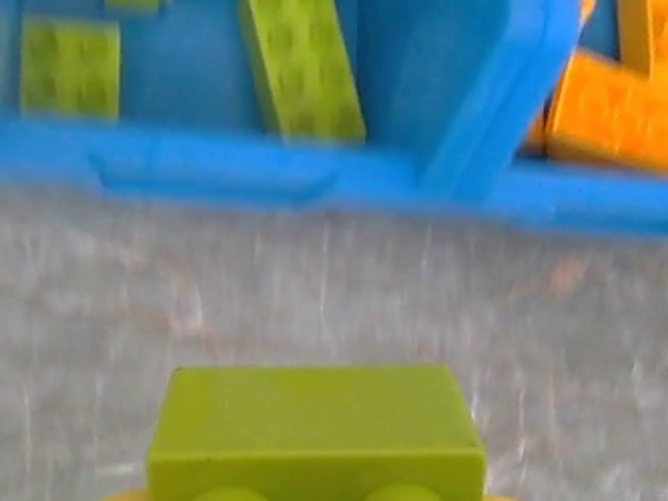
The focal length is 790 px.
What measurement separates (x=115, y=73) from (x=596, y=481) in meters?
0.247

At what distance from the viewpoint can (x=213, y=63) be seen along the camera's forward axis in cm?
29.2

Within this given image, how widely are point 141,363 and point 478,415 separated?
133 mm

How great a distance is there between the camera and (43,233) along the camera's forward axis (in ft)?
0.884

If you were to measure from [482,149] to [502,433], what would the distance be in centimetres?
13.0

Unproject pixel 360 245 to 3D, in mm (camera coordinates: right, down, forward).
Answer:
(10, -2, 306)

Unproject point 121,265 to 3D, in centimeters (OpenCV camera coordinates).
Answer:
(-7.5, 0.5, 27.7)

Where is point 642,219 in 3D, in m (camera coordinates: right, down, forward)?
(0.113, -0.011, 0.292)

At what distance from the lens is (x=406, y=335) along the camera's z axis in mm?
308

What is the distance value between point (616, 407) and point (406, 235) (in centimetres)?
11.7

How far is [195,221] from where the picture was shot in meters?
0.287

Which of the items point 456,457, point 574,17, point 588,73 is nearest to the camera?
point 456,457

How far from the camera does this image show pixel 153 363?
0.905ft

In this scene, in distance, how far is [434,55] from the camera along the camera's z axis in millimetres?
244

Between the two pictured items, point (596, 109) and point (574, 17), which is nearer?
point (574, 17)

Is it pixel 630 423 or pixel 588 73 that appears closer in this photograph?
pixel 588 73

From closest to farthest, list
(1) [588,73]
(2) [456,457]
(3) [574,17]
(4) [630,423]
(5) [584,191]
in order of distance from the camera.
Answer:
(2) [456,457] → (3) [574,17] → (5) [584,191] → (1) [588,73] → (4) [630,423]

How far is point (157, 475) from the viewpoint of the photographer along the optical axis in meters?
0.074

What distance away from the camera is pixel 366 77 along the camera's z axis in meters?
0.296

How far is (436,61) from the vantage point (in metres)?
0.242

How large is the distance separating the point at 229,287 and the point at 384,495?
21.7 cm

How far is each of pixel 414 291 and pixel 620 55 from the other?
0.141 metres

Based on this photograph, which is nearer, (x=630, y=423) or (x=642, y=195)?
(x=642, y=195)
